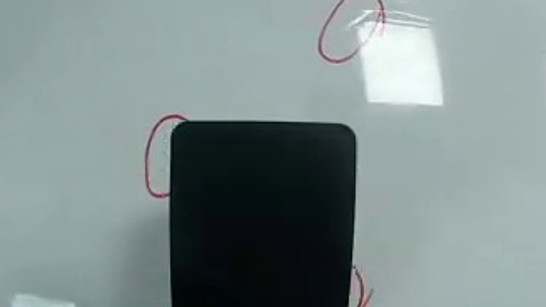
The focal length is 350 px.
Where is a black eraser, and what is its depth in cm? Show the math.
Pixel: (262, 237)
Edges: (170, 291), (347, 299)
Size in the image = sqrt((347 - 170)^2 + (299 - 291)^2) = 177 px
Actual size: about 4.6 cm
Distance = focal length * actual size / size in the image = 350 * 4.6 / 177 = 9.1 cm
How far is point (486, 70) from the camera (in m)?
0.178
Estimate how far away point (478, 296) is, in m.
0.176
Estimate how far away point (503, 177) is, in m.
0.177
